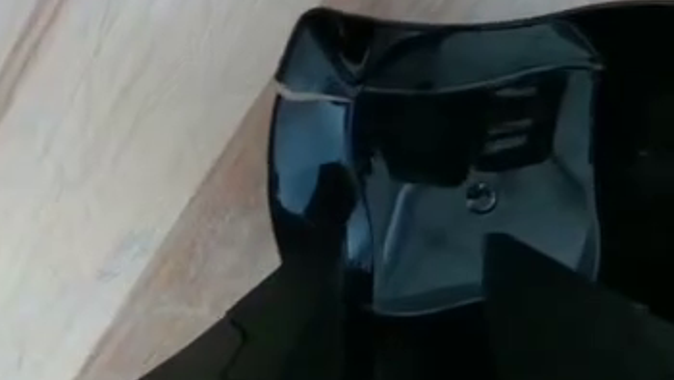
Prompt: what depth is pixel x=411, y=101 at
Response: 0.102 m

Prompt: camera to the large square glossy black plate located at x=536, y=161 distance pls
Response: 0.107 m

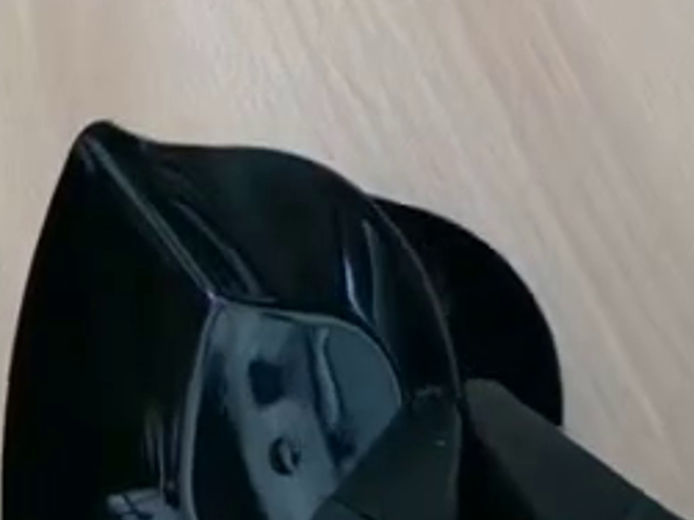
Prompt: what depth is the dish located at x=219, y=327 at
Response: 0.126 m

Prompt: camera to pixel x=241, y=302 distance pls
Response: 0.127 m

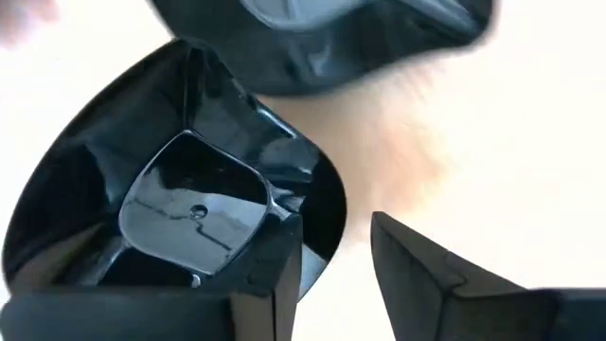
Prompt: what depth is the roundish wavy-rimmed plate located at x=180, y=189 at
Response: 0.110 m

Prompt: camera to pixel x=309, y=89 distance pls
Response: 0.108 m

